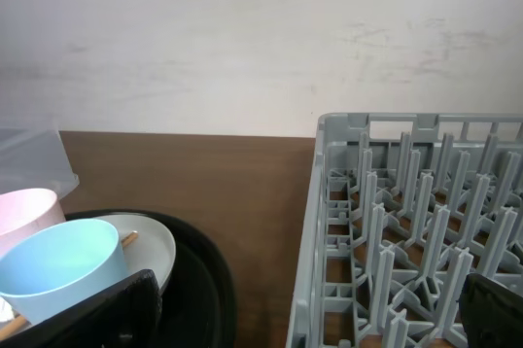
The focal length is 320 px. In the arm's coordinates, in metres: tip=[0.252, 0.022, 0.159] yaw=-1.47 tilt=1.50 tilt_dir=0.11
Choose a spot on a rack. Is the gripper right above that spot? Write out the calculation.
Rack: at (467, 240)
Spot straight below the gripper: below the image
Error right in the image ≈ 0.162 m
Error up in the image ≈ 0.192 m
Image right, in the arm's axes = (cos(yaw), sin(yaw)) = (cos(-1.47), sin(-1.47)) = (0.101, -0.995)
Image up, in the arm's axes = (-sin(yaw), cos(yaw)) = (0.995, 0.101)
Move = error right × image right + error up × image up = 0.162 × (0.101, -0.995) + 0.192 × (0.995, 0.101) = (0.207, -0.142) m
New position = tip + move = (0.252, 0.022) + (0.207, -0.142) = (0.459, -0.120) m
Distance to move = √(0.207² + (-0.142)²) = 0.251 m
Lined up (within 0.02 m)? 0.251 ≥ 0.02, so no
